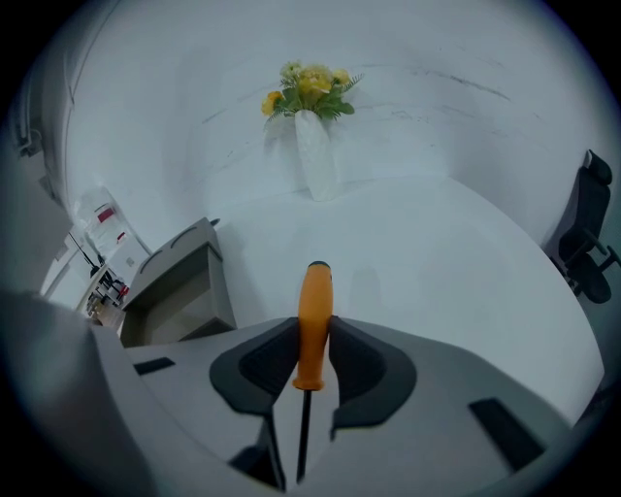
front-most of the surface at (215, 311), the screwdriver at pixel (313, 319) = the screwdriver at pixel (313, 319)
the surface at (431, 191) distance to camera = 28 cm
the surface at (203, 333) depth (from camera) = 11 cm
depth at the surface at (225, 327) = 12 cm
far object the surface at (332, 164) vs the surface at (414, 310) = the surface at (332, 164)
the screwdriver at pixel (313, 319) → the surface at (332, 164) length = 31 cm
the surface at (328, 293) range from camera = 11 cm
